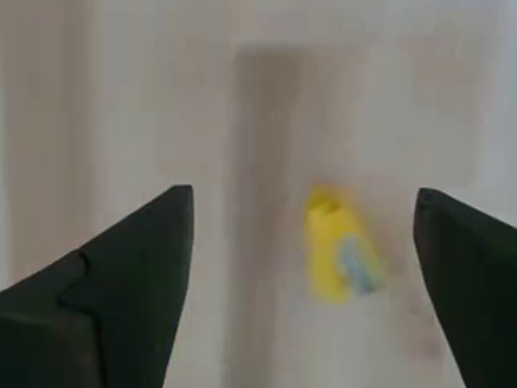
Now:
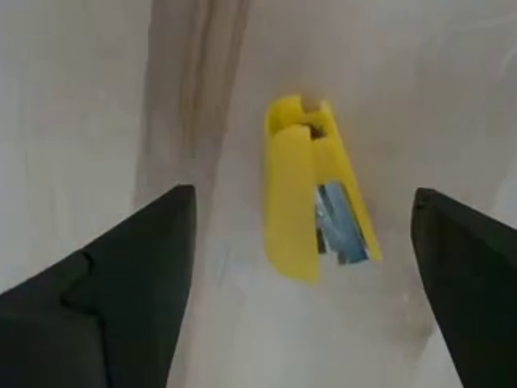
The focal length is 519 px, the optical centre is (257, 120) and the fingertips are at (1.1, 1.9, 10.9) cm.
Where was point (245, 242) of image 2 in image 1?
[297, 284]
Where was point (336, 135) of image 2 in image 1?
[346, 207]
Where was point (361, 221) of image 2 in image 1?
[375, 263]
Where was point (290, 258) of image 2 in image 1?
[324, 292]
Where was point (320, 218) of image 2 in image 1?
[339, 258]
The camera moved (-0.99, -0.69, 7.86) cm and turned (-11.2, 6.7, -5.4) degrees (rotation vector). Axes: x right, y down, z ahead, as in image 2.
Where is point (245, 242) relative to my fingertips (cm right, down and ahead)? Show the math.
Match in image 1: (297, 284)
Lens distortion: small
With the camera's turn undone = (297, 284) rotated by (11.2, -6.7, 5.4) degrees = (225, 178)
Parallax in y = 178 - 242 = -64 px
Pixels from centre = 178 - 120 = 58 px
Depth = (focal length × move down - pixels from centre × move ahead) / parallax = (519 × (-0.69) - 58 × 7.86) / (-64) = (-358.11 - 455.88) / (-64) = -813.99 / (-64) = 12.7 cm
Right of the camera = (x - centre x) × depth / focal length = (245 - 257) × 12.7 / 519 = -0.3 cm
Down from the camera = (y - centre y) × depth / focal length = (242 - 120) × 12.7 / 519 = 3.0 cm
From the fingertips = (right, down, depth) - fingertips = (-0.3, 3.0, 12.7) - (1.1, 1.9, 10.9) = (-1.4, 1.1, 1.8) cm
Would closing now pinch that exact spot? maybe
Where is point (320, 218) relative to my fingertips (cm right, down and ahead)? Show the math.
Match in image 1: (339, 258)
Lens distortion: small
With the camera's turn undone = (339, 258) rotated by (11.2, -6.7, 5.4) degrees = (268, 157)
Parallax in y = 157 - 218 = -61 px
Pixels from centre = 157 - 120 = 37 px
Depth = (focal length × move down - pixels from centre × move ahead) / parallax = (519 × (-0.69) - 37 × 7.86) / (-61) = (-358.11 - 290.82) / (-61) = -648.93 / (-61) = 10.6 cm
Right of the camera = (x - centre x) × depth / focal length = (320 - 257) × 10.6 / 519 = 1.3 cm
Down from the camera = (y - centre y) × depth / focal length = (218 - 120) × 10.6 / 519 = 2.0 cm
From the fingertips = (right, down, depth) - fingertips = (1.3, 2.0, 10.6) - (1.1, 1.9, 10.9) = (0.2, 0.1, -0.3) cm
Would closing now pinch that exact spot? yes
